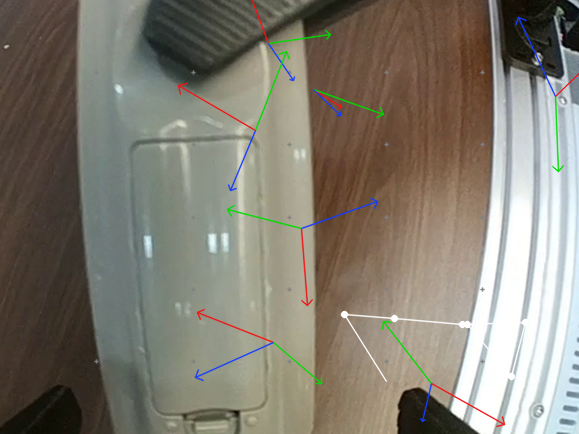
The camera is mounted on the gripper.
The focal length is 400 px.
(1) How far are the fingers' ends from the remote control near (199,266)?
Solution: 4.7 cm
